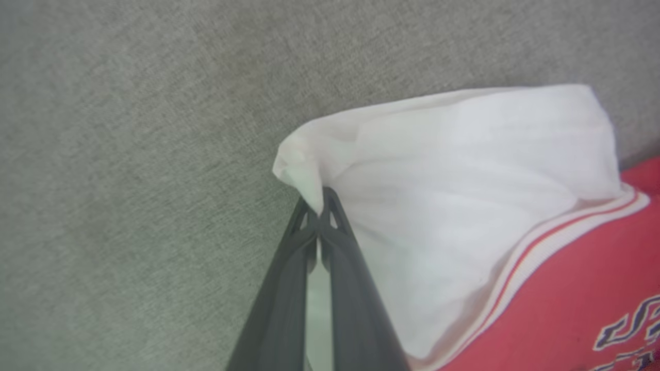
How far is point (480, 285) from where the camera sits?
11.7cm

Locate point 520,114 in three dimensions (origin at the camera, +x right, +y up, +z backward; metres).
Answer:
(0.079, 0.026, -0.102)

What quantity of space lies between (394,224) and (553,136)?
0.257 ft

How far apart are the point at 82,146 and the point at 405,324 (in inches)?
6.33

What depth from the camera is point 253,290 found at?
4.52 inches

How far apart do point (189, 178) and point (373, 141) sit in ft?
0.252

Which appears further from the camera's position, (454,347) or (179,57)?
(454,347)

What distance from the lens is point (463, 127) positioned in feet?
0.334

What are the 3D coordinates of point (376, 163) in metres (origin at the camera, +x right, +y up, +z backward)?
(0.019, 0.006, -0.104)

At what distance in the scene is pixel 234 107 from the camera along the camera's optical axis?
0.100m

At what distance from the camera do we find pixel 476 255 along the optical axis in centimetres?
11.3

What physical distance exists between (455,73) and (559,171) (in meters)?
0.065

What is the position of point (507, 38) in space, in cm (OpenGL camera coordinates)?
(7.3, 5.8, -10.1)

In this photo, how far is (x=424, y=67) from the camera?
0.332 ft

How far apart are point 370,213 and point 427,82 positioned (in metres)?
0.059

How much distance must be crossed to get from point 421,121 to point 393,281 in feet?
0.234

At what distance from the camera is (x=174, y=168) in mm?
102

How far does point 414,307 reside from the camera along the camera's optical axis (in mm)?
116

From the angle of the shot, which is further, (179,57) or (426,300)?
(426,300)

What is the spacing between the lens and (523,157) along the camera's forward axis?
4.17 inches
